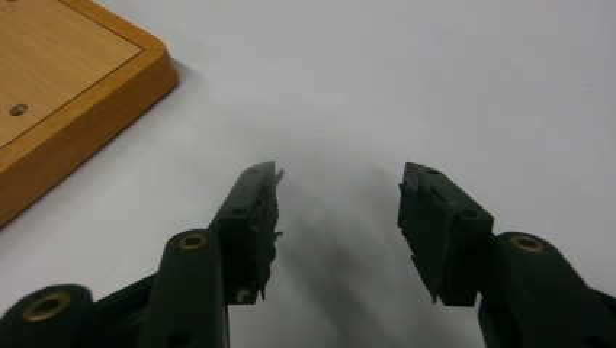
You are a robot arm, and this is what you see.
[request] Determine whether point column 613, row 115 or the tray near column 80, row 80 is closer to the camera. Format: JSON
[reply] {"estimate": "tray near column 80, row 80"}
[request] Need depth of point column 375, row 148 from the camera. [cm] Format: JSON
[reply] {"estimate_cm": 14.1}
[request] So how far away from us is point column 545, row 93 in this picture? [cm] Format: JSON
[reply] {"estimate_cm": 16.4}
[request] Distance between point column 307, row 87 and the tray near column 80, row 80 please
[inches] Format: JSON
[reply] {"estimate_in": 3.8}
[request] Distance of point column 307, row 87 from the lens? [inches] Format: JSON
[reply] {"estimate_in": 6.2}
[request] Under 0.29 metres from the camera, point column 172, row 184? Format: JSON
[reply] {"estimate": true}
